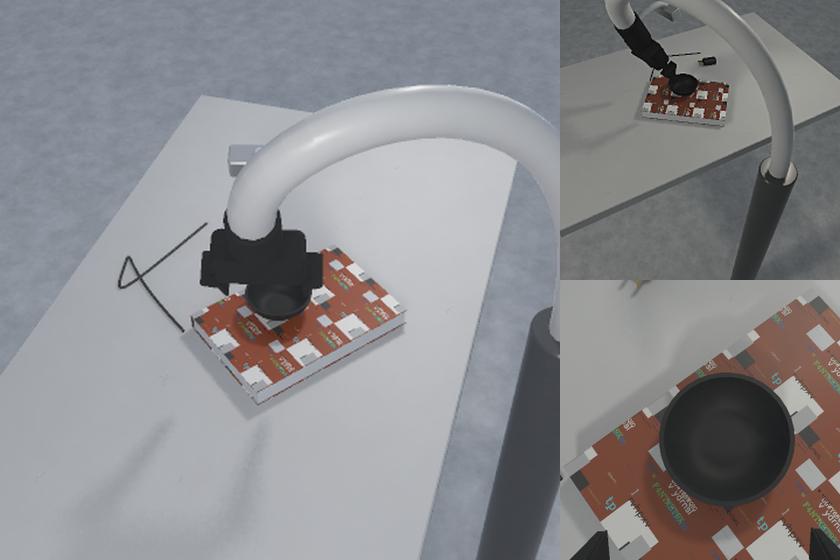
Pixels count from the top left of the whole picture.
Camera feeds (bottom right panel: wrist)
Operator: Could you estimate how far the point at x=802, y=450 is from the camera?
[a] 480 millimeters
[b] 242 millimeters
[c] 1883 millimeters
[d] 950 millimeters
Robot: b
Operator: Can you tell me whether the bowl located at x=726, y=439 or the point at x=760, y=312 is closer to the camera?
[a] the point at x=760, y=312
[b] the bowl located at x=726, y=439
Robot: b
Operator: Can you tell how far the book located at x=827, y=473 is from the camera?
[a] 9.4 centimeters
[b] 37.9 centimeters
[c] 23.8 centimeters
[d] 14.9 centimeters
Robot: c
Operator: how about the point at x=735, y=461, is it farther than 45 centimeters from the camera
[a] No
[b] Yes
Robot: a
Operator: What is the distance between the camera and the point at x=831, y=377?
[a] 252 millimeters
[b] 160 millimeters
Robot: a
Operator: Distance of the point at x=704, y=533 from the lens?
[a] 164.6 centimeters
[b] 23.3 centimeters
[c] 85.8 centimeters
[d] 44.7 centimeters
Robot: b
